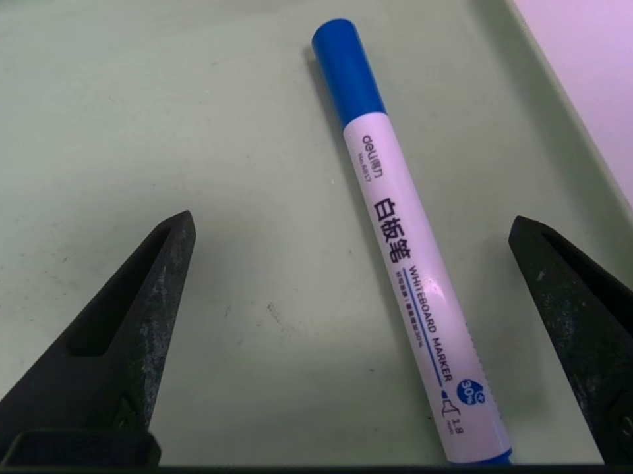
Does the marker pen at [417, 276] lie beyond 6 centimetres of the camera?
A) No B) Yes
=> B
which one is more distant the surface at [618, 447] or the surface at [124, 202]
A) the surface at [124, 202] B) the surface at [618, 447]
=> A
Tell me the distance from the camera to the surface at [223, 81].
A) 24.1 centimetres B) 15.7 centimetres
=> B
Camera-to-surface at [218, 114] range?
A) 32.4 centimetres B) 22.2 centimetres C) 15.3 centimetres
=> C
Tell me the distance from the viewpoint to the surface at [72, 83].
A) 34.2 centimetres B) 15.9 centimetres
=> B
Depth reading at the surface at [492, 173]?
A) 6.3 centimetres B) 9.4 centimetres C) 4.2 centimetres D) 14.1 centimetres
=> D
Along the viewing direction, how far away is the surface at [422, 270]?
A) 11.6 centimetres B) 6.7 centimetres
=> A
From the surface at [618, 447], how far is the marker pen at [417, 276]?
A) 2.9 centimetres B) 1.5 centimetres C) 5.5 centimetres
=> C
